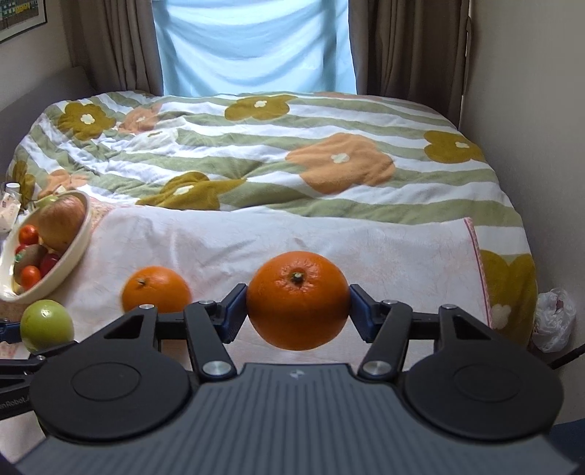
Question: Given 60cm, is the bowl near (x=78, y=249) nearer the camera than that?
Answer: yes

Question: quick check: the flowered quilt near (x=292, y=145) or the point at (x=238, y=120) closer to cam?
Answer: the flowered quilt near (x=292, y=145)

Question: Work out how far the flowered quilt near (x=292, y=145) is from the bowl near (x=78, y=249). (Unit: cm)
Answer: approximately 63.4cm

Question: Which is farther from the spot the photo was taken from, the point at (x=181, y=223) or the point at (x=382, y=314)?
Answer: the point at (x=181, y=223)

Question: Depth to the point at (x=435, y=166), please. (Unit: cm)
Answer: approximately 65.5cm

Question: Estimate how far from the lens the point at (x=442, y=266) is. (Unit: cm)
Answer: approximately 22.1cm

Question: At what distance from the camera does the point at (x=228, y=305) appear in cm?
Answer: approximately 10.6cm

